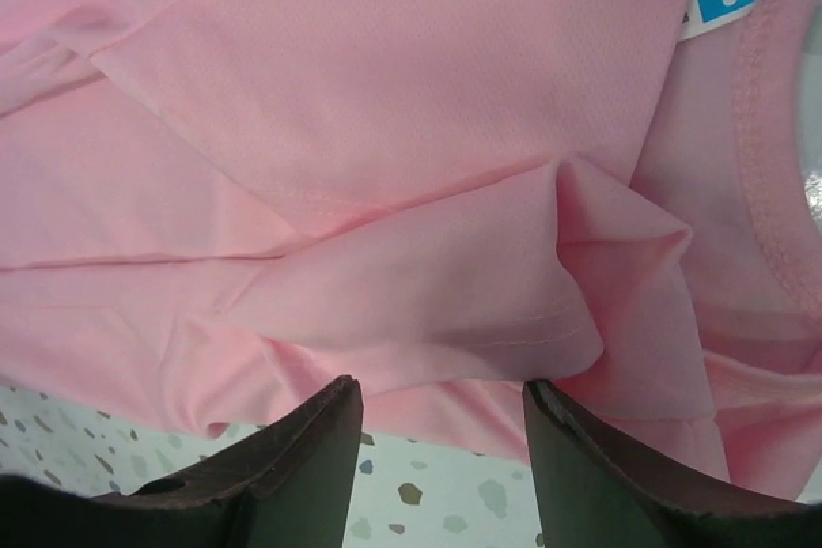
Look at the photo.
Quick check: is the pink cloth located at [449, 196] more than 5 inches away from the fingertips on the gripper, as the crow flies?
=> no
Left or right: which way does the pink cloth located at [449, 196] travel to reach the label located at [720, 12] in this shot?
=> right
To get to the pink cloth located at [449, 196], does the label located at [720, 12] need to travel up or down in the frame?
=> down
